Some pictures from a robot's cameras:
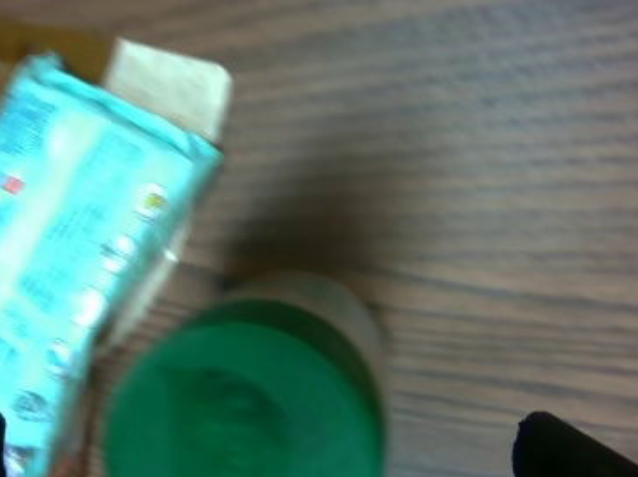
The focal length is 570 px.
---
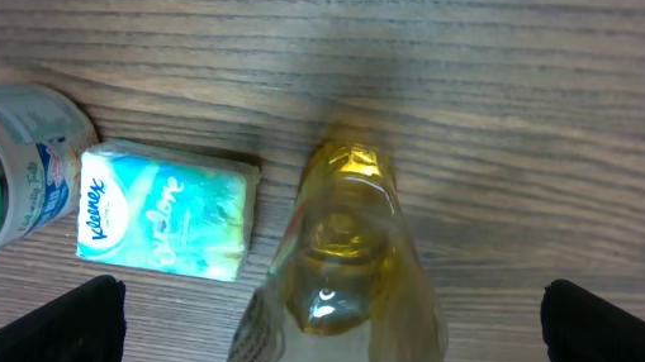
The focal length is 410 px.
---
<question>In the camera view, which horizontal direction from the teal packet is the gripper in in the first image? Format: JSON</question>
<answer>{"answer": "right"}</answer>
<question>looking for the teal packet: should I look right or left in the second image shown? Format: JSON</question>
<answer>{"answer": "left"}</answer>
